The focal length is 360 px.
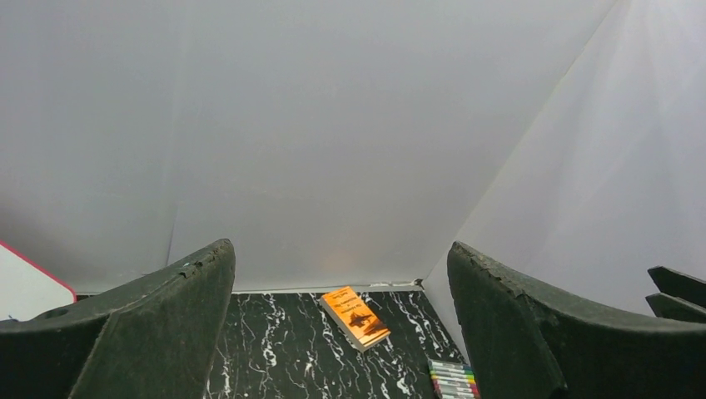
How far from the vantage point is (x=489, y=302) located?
10.6 cm

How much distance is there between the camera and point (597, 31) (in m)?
0.81

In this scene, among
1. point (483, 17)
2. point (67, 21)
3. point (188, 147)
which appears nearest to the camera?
point (67, 21)

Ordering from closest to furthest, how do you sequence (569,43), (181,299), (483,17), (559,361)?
1. (559,361)
2. (181,299)
3. (483,17)
4. (569,43)

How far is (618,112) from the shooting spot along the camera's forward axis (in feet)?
2.45

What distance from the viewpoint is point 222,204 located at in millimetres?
765

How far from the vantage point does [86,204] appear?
661 mm

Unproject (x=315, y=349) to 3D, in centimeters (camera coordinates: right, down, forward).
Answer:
(-7.3, 34.1, 83.4)

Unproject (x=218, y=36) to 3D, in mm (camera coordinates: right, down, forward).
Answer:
(-206, -267, 574)

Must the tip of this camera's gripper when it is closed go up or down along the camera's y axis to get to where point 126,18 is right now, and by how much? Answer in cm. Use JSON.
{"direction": "up", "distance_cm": 28.7}

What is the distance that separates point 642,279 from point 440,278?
0.55 metres

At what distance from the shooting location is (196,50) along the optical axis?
0.57m

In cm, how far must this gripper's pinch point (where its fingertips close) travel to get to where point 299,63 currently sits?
56.8

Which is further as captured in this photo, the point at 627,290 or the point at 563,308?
the point at 627,290

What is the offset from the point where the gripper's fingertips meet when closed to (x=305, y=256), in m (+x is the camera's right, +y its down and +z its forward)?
(-0.104, 0.122, 0.795)

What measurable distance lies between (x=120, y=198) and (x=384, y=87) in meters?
0.56

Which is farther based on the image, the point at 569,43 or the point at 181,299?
the point at 569,43

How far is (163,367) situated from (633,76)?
947mm

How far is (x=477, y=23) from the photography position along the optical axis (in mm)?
714

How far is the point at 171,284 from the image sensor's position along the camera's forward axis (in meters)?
0.09

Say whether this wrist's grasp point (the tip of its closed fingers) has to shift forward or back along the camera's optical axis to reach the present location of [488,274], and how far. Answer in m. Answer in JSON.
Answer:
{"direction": "back", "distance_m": 0.043}

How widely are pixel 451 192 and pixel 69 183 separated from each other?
860 mm

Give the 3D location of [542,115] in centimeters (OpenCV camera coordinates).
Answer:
(49.5, -22.2, 90.3)

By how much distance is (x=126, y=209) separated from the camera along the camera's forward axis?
0.70m

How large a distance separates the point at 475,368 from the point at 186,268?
0.317 ft

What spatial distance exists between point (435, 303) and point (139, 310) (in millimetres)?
1160

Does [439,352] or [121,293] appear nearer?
[121,293]
